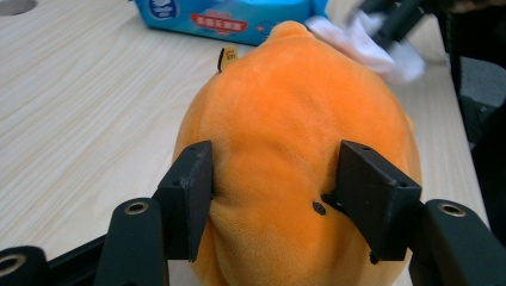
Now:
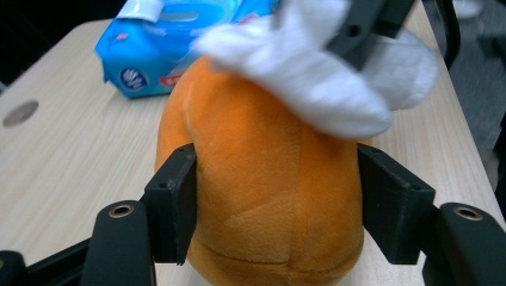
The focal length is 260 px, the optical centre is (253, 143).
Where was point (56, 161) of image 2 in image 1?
[53, 63]
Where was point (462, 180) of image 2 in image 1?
[456, 176]
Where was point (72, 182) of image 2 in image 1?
[70, 88]
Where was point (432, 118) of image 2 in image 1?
[438, 122]
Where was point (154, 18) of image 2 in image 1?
out of view
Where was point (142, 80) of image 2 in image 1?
[172, 10]
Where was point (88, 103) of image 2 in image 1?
[99, 19]
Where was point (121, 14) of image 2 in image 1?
out of view
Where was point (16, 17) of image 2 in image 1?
out of view
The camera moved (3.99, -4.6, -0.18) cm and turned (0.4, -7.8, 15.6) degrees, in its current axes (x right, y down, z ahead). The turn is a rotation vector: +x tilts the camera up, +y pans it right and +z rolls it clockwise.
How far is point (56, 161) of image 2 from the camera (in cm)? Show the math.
Match in image 1: (53, 63)
Lens distortion: small
Without the rotation = (53, 63) rotated by (-0.4, 7.8, -15.6) degrees = (92, 119)
Disparity in y = 119 − 161 = -42 px
Pixels from centre = 119 − 143 = -24 px
Depth = (focal length × move down − pixels from centre × move ahead) ÷ disparity = (260 × (-4.6) − (-24) × (-0.18)) ÷ (-42) = (-1196 − 4.32) ÷ (-42) = -1200.32 ÷ (-42) = 28.6 cm
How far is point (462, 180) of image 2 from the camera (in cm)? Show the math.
Match in image 1: (456, 176)
Lens distortion: small
Without the rotation = (456, 176) rotated by (-0.4, 7.8, -15.6) degrees = (522, 114)
Disparity in y = 114 − 180 = -66 px
Pixels from centre = 114 − 143 = -29 px
Depth = (focal length × move down − pixels from centre × move ahead) ÷ disparity = (260 × (-4.6) − (-29) × (-0.18)) ÷ (-66) = (-1196 − 5.22) ÷ (-66) = -1201.22 ÷ (-66) = 18.2 cm
